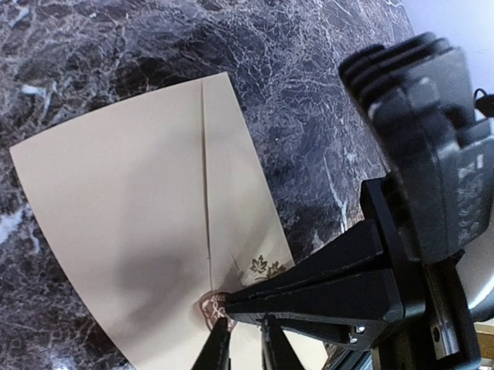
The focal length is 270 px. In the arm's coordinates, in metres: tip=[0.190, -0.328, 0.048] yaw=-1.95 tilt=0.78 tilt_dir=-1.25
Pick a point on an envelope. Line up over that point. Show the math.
Envelope: at (147, 189)
Going straight down, the gripper lands at: (202, 300)
Error right in the image ~ -0.026 m
Error up in the image ~ 0.053 m
Image right, in the arm's axes = (cos(yaw), sin(yaw)) = (cos(-1.95), sin(-1.95)) = (-0.370, -0.929)
Image up, in the arm's axes = (-sin(yaw), cos(yaw)) = (0.929, -0.370)
Move = error right * image right + error up * image up = -0.026 * (-0.370, -0.929) + 0.053 * (0.929, -0.370) = (0.059, 0.005) m
Goal = tip + move = (0.190, -0.328) + (0.059, 0.005) = (0.249, -0.323) m
Length of the move = sqrt(0.059**2 + 0.005**2) = 0.059 m
Already lined up (within 0.02 m)? 0.059 >= 0.02, so no
